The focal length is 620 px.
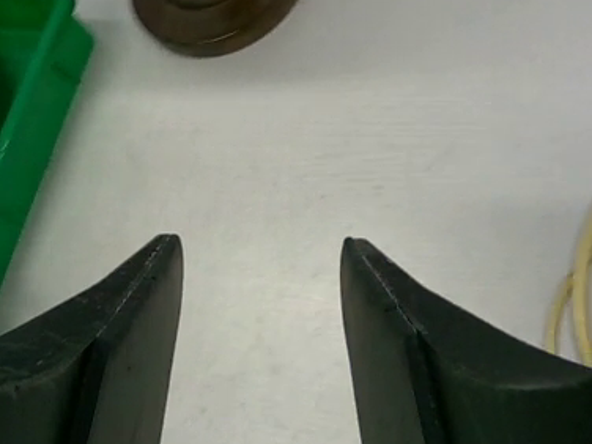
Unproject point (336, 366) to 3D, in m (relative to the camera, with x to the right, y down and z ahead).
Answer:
(0.024, 0.086, 0.385)

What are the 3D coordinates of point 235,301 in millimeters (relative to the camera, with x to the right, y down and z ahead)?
(-41, 52, 416)

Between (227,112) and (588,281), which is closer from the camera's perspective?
(588,281)

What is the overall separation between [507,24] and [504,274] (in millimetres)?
168

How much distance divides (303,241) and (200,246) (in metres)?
0.075

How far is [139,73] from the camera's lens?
1.627 ft

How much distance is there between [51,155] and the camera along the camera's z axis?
1.624ft

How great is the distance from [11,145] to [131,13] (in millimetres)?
159

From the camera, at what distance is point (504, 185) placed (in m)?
0.383

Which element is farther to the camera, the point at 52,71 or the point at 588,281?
the point at 52,71

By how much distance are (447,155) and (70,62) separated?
308 mm

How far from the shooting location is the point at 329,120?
431 millimetres

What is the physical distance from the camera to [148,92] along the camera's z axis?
48.7 centimetres

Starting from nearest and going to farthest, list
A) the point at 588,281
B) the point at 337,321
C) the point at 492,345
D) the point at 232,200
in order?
the point at 492,345
the point at 588,281
the point at 337,321
the point at 232,200

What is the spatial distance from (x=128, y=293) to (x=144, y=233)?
0.357 m

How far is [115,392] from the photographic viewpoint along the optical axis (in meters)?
0.092

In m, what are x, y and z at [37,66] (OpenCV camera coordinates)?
(-0.197, -0.117, 0.451)

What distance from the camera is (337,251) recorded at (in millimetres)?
404

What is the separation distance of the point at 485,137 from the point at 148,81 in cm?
26.5

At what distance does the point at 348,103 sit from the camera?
0.430m

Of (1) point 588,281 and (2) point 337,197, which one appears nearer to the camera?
(1) point 588,281

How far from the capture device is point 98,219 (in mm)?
469

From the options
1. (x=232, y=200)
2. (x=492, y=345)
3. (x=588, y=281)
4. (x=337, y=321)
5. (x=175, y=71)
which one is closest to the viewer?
(x=492, y=345)
